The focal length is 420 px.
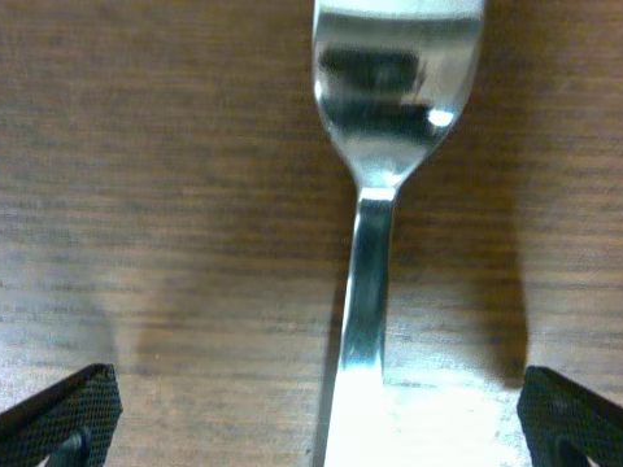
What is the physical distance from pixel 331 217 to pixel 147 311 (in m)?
0.049

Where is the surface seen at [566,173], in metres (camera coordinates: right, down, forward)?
(0.053, -0.013, 0.087)

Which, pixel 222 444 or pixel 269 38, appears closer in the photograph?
pixel 269 38

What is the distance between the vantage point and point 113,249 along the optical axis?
0.095 metres

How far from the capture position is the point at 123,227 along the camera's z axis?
0.093m

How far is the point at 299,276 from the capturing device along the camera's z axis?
9.5cm

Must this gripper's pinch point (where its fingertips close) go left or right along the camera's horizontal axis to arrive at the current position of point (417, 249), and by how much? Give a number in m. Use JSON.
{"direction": "right", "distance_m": 0.023}

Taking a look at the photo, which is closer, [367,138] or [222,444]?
[367,138]

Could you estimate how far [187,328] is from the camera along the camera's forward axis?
0.099m

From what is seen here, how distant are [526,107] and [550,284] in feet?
0.130

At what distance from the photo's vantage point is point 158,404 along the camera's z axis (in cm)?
10.5

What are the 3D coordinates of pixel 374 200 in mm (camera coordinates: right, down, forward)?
(13, -7, 85)

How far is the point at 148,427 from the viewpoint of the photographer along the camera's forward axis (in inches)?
4.23

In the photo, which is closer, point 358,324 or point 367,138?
point 367,138

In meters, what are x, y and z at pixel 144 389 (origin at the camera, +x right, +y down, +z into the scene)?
(-0.041, 0.039, 0.104)

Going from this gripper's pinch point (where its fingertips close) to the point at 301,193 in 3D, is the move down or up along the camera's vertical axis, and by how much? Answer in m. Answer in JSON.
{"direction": "up", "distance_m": 0.043}

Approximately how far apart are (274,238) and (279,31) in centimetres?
4.2

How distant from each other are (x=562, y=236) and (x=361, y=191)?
1.81 inches

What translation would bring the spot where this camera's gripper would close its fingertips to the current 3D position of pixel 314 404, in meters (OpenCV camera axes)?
(0.000, 0.008, 0.009)

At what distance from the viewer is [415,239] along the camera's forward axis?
0.300 ft

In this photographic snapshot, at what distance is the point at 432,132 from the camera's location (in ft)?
0.248

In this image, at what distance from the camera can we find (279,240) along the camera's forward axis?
9.3cm

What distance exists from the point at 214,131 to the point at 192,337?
1.90 inches

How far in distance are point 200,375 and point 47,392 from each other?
3.4cm

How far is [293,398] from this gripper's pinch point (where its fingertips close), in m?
0.012
